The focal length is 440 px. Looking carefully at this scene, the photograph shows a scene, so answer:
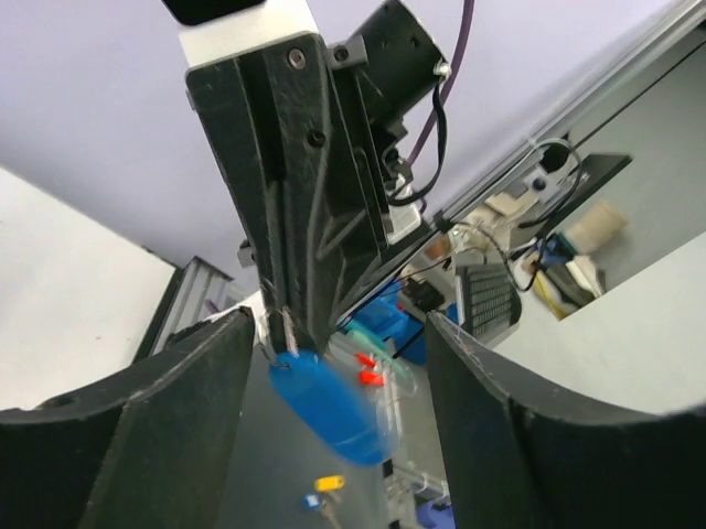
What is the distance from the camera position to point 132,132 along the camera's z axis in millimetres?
710

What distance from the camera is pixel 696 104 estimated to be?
9.519 feet

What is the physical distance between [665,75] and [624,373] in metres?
2.52

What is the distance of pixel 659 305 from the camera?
2.15 meters

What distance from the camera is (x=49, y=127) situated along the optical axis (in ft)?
2.29

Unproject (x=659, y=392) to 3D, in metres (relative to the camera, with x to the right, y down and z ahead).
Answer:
(1.400, 0.561, 1.945)

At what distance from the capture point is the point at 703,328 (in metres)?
1.96

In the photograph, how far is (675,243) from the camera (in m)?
2.46

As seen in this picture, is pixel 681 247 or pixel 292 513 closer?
pixel 292 513

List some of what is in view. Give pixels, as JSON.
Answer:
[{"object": "keyring", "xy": [325, 406]}]

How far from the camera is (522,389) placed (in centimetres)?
8.1

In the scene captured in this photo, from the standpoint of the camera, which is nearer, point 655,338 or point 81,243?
point 81,243

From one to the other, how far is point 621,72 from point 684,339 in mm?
1868

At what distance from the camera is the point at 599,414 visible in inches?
2.52

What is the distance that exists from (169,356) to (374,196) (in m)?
0.12

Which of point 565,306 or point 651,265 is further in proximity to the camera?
point 565,306

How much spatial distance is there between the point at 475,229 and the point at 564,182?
0.17 meters

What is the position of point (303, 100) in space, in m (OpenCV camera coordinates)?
(-0.018, -0.064, 0.163)
